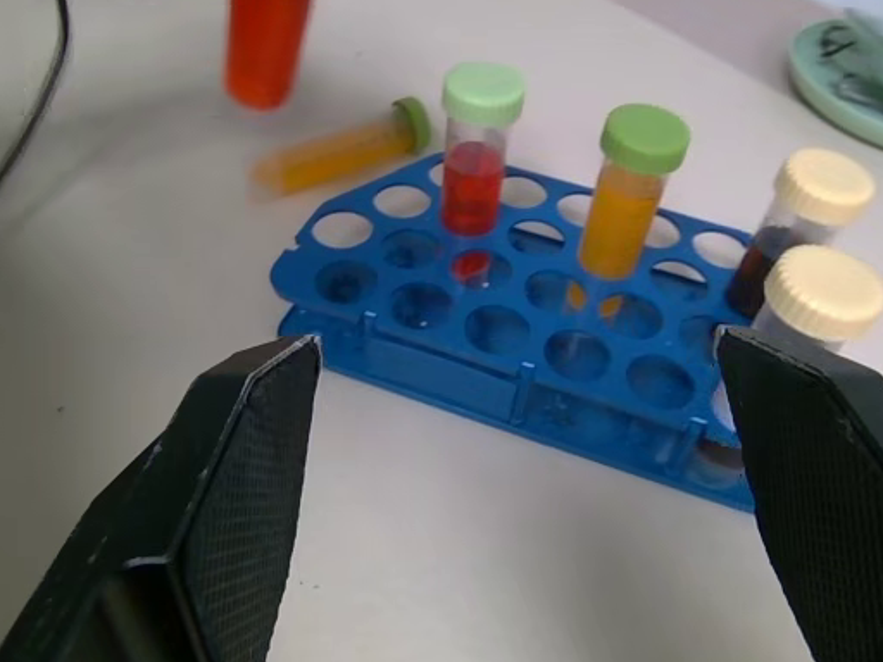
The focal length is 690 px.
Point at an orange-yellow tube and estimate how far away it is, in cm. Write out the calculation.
Location: (338, 150)
Endpoints: (264, 189), (429, 117)
Apparent size = √((429 - 264)² + (189 - 117)²) = 180 px
Real size ≈ 10.6 cm
Depth = focal length × real size / apparent size = 690 × 10.6 / 180 = 40.6 cm
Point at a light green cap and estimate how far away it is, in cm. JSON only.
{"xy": [483, 93], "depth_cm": 27.2}
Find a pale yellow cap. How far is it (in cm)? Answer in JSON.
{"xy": [809, 326], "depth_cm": 21.1}
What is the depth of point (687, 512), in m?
0.283
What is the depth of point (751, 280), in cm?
29.2
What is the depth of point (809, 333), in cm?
21.3
